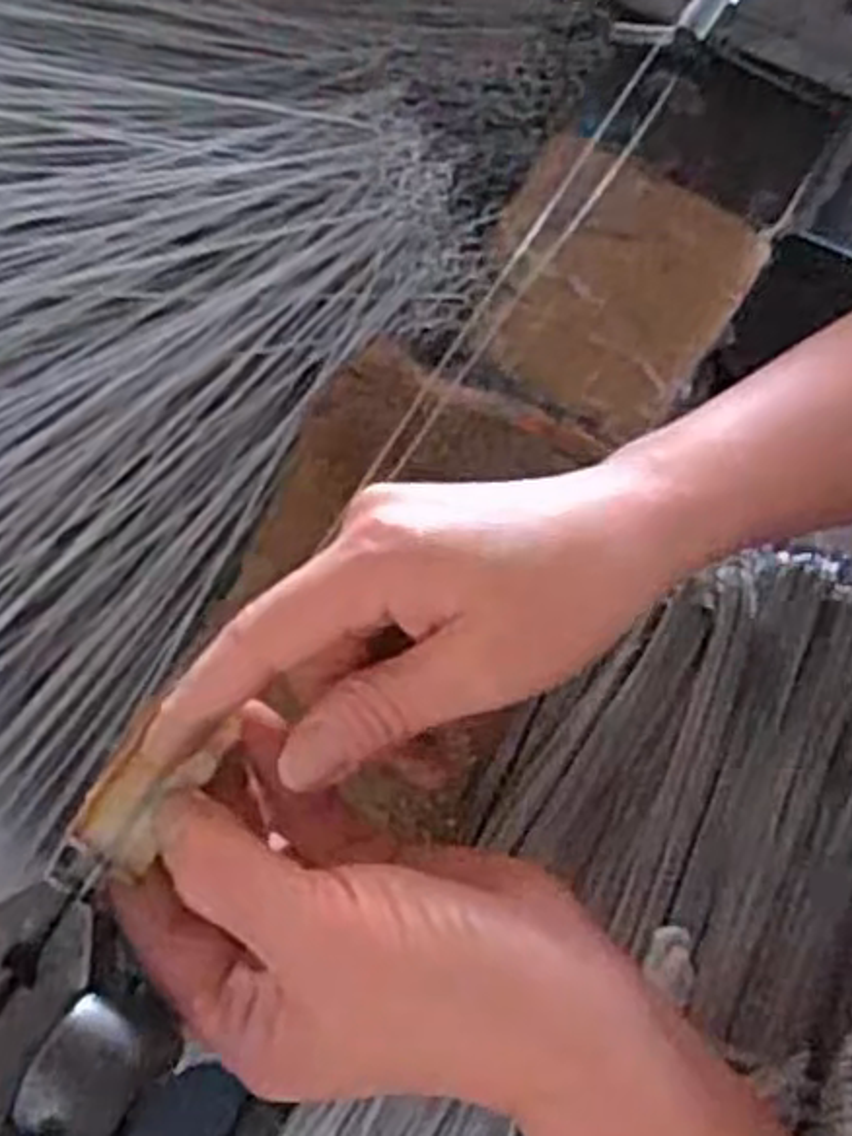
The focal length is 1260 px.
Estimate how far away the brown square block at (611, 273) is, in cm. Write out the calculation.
Endpoints: (667, 179), (540, 402)
Physical size ≈ 10.1 cm
Size in pixels = √((667 − 540)² + (402 − 179)²) = 257 px
Depth = focal length × physical size ÷ size in pixels = 1260 × 10.1 ÷ 257 = 49.5 cm
